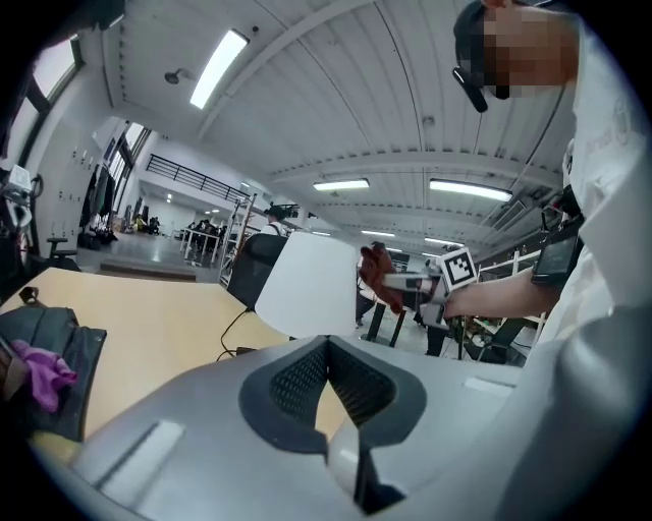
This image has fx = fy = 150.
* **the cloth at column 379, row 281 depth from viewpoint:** 302 millimeters
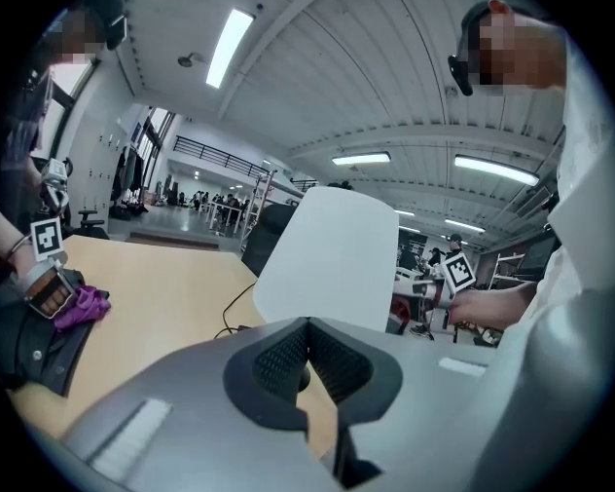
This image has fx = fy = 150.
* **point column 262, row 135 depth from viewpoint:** 2951 millimeters
